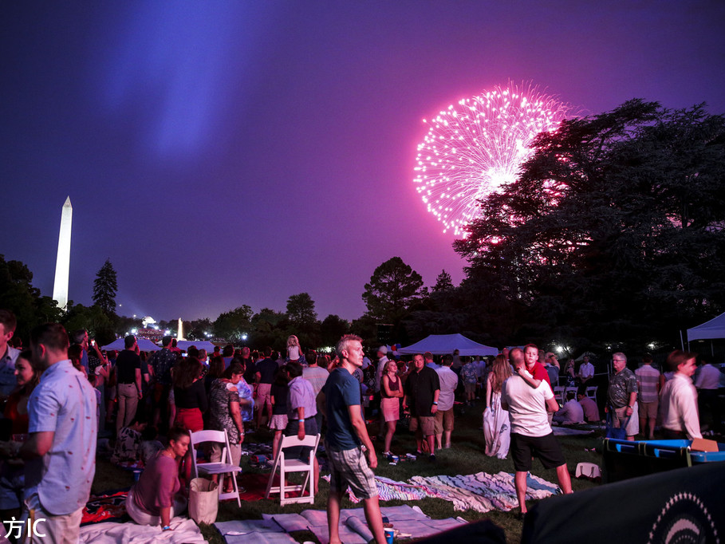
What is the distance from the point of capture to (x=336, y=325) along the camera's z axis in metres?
76.1

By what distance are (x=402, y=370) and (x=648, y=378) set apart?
261 inches

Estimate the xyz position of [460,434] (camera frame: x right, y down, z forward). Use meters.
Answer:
(2.46, 4.09, 13.29)

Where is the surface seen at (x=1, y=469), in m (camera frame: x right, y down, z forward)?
(-2.61, 1.43, 3.71)

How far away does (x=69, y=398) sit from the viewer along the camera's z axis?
2.97m

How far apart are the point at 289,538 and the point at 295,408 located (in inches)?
83.4

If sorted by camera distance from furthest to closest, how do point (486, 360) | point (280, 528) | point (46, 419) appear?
1. point (486, 360)
2. point (280, 528)
3. point (46, 419)

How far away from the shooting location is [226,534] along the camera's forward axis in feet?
18.0

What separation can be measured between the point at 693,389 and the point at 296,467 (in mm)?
5151

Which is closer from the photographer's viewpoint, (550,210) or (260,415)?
(260,415)

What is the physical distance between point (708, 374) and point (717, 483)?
517 inches

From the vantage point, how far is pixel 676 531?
2637 millimetres

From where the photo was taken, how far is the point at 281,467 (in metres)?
6.78

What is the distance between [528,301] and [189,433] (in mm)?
32774

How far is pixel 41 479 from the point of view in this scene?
2909 millimetres

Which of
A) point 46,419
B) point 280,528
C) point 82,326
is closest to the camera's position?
point 46,419

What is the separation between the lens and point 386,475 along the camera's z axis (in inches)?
332

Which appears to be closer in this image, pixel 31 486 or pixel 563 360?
pixel 31 486

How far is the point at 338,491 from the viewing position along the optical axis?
478 cm

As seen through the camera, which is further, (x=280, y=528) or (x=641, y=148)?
(x=641, y=148)

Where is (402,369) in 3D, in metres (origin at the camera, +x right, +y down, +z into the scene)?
(1.16, 2.86, 15.40)

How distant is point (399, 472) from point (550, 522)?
7.02 m

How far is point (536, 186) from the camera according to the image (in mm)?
37163
